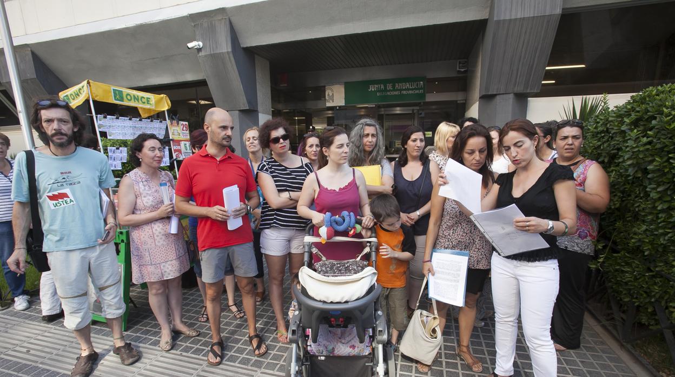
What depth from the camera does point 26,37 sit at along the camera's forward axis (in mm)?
8953

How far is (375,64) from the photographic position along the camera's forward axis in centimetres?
952

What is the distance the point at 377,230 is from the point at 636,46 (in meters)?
7.81

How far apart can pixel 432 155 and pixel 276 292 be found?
2260 mm

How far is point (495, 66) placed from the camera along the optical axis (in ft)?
20.7

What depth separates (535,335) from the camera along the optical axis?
210 centimetres

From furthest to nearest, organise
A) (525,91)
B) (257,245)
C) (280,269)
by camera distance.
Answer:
(525,91) → (257,245) → (280,269)

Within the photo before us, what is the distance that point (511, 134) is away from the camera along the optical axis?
2105 mm

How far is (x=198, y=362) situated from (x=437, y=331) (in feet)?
7.38

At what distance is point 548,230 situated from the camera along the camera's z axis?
196cm

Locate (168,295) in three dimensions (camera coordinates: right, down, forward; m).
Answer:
(-1.83, 1.15, 3.20)

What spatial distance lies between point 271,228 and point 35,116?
2.19 meters

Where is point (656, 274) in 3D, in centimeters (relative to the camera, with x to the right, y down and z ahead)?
(264, 71, 245)

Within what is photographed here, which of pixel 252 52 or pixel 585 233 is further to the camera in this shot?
pixel 252 52

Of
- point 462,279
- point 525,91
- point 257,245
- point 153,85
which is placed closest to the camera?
point 462,279

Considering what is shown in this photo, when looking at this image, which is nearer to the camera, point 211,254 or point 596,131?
point 211,254

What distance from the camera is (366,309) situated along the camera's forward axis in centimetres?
187

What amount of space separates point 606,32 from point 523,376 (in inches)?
295

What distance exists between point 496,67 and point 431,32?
6.19ft

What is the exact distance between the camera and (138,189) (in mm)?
2908

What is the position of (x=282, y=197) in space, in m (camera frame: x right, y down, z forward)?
(-0.53, 0.09, 2.85)

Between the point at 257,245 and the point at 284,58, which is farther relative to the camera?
the point at 284,58

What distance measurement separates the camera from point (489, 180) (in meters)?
2.62
